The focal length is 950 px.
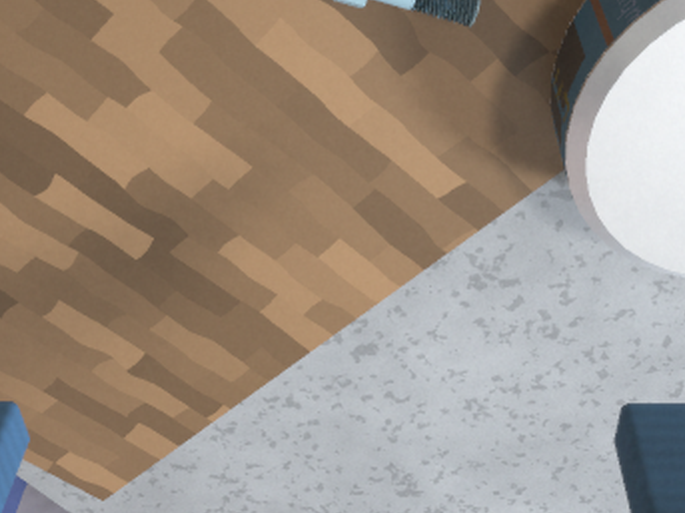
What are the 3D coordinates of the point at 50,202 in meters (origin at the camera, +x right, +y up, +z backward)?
(-0.082, 0.015, -0.271)

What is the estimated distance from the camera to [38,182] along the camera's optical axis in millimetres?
267

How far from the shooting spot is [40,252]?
28.3 cm

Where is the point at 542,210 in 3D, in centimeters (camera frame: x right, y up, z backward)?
(5.6, 1.3, -26.7)

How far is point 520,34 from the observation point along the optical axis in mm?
232

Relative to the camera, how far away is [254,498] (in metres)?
0.357

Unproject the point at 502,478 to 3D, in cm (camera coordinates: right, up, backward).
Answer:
(5.8, -8.1, -34.4)

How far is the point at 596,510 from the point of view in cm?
35.5

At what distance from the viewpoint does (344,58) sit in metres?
0.239

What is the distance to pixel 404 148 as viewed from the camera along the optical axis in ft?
0.836

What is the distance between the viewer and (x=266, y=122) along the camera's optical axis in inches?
9.91

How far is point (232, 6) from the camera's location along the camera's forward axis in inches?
9.10
